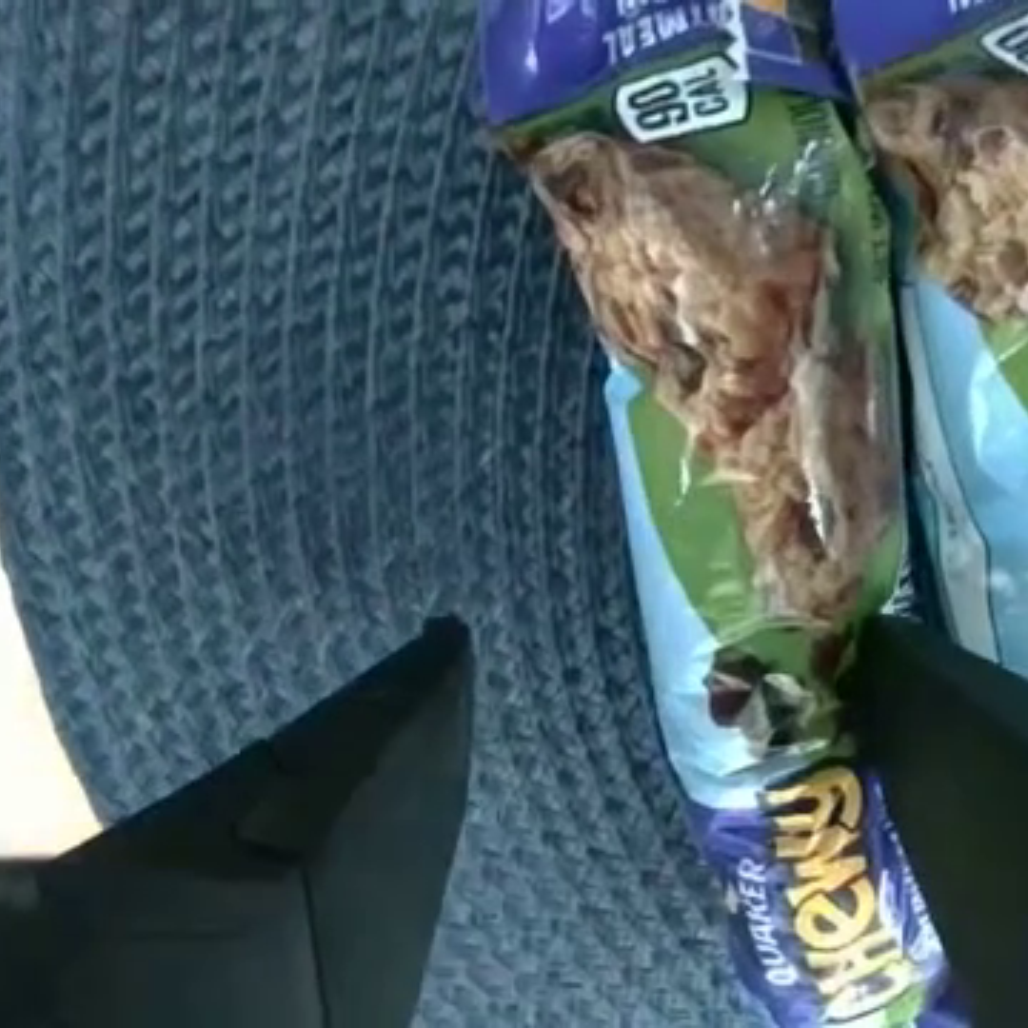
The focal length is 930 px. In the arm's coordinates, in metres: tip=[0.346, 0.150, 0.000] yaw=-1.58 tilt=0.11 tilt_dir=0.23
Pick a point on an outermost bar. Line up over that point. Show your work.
Outermost bar: at (763, 515)
Going straight down, the gripper lands at: (690, 664)
Offset right in the image ≈ 0.006 m
Offset up in the image ≈ 0.022 m
Image right, in the arm's axes = (cos(yaw), sin(yaw)) = (cos(-1.58), sin(-1.58)) = (-0.009, -1.000)
Image up, in the arm's axes = (-sin(yaw), cos(yaw)) = (1.000, -0.009)
Move = offset right · image right + offset up · image up = 0.006 · (-0.009, -1.000) + 0.022 · (1.000, -0.009) = (0.022, -0.006) m
New position = tip + move = (0.346, 0.150) + (0.022, -0.006) = (0.368, 0.144) m
Length of the move = √(0.022² + (-0.006)²) = 0.023 m
Lined up before the move (within 0.02 m)? 0.023 ≥ 0.02, so no
